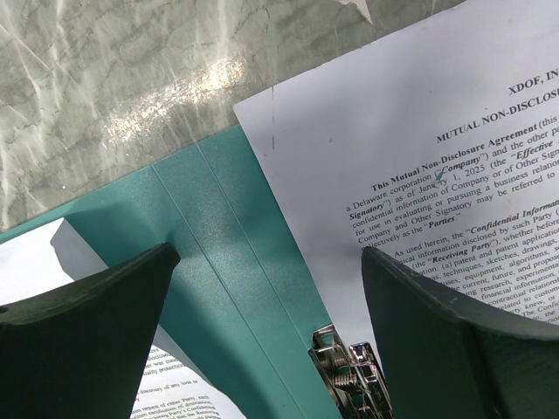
gripper to the metal clip at 350,373: go left or go right?
right
what's the side-to-side gap from the fingers to the teal folder at 243,310
[millimetres]
left by 11
What depth does the camera see the teal folder at 243,310 at? [millimetres] Digits only.
164
